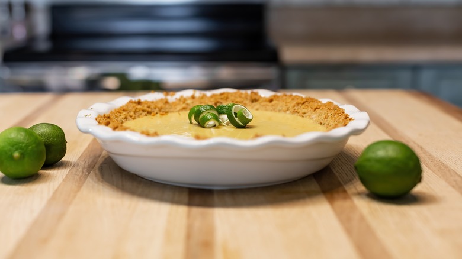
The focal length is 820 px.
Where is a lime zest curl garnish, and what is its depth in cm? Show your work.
Pixel: (220, 115)
Edges: (188, 115), (253, 116)
Apparent size = sqrt((253 - 188)^2 + (116 - 115)^2) = 65 px
Real size ≈ 6.5 cm
Depth = focal length * real size / apparent size = 820 * 6.5 / 65 = 82.0 cm
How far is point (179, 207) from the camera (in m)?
0.715
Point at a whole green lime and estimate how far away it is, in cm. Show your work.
Pixel: (388, 168)
Edges: (355, 162), (421, 174)
Apparent size = sqrt((421 - 355)^2 + (174 - 162)^2) = 67 px
Real size ≈ 5.9 cm
Depth = focal length * real size / apparent size = 820 * 5.9 / 67 = 72.2 cm
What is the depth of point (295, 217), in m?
0.696
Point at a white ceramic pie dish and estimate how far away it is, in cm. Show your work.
Pixel: (220, 149)
Edges: (78, 128), (360, 133)
Apparent size = sqrt((360 - 78)^2 + (133 - 128)^2) = 282 px
Real size ≈ 25.3 cm
Depth = focal length * real size / apparent size = 820 * 25.3 / 282 = 73.6 cm
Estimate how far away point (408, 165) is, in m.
0.703
